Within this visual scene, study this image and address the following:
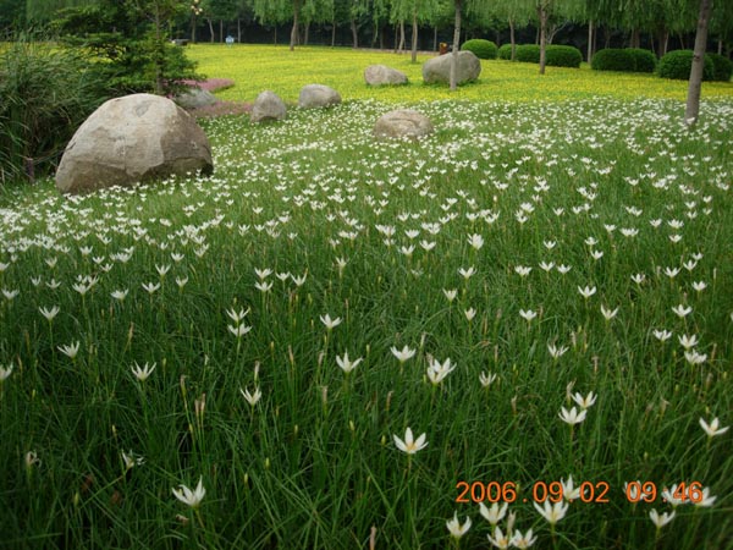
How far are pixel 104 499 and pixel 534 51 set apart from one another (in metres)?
46.7

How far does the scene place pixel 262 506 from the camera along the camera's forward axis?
4.60ft

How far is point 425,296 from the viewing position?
2.74 m

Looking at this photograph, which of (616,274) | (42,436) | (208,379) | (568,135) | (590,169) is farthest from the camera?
(568,135)

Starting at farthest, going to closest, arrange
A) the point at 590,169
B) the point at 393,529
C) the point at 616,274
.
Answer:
the point at 590,169, the point at 616,274, the point at 393,529

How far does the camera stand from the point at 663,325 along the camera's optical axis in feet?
7.61

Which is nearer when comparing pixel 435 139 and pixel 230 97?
pixel 435 139

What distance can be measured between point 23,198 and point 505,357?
908 centimetres

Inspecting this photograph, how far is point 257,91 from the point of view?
2923 cm

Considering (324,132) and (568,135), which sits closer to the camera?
(568,135)

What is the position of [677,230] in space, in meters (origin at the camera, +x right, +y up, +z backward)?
(2.05, 0.29, -3.54)

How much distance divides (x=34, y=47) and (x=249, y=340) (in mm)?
13373

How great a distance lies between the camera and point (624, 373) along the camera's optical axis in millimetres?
2057

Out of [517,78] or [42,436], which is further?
[517,78]

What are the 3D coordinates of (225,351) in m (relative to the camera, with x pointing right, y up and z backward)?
(-0.61, -0.33, -2.30)

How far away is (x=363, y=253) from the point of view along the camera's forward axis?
3.42 m

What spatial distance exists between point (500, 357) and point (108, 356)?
60.8 inches

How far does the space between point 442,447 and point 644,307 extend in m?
1.49

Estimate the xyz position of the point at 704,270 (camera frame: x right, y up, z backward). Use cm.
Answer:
(187, 2, -297)

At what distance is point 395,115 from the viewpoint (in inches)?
473

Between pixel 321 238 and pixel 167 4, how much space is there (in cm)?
1739

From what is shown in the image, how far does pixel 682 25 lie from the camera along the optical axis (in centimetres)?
2941

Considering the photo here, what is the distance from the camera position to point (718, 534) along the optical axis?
4.17 feet
